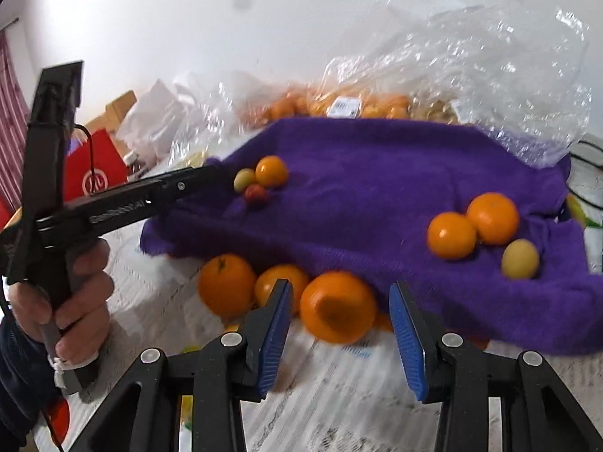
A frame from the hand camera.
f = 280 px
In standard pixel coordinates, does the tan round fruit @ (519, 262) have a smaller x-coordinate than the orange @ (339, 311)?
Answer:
No.
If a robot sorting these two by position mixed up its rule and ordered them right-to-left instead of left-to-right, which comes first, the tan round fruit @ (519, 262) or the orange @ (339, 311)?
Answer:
The tan round fruit.
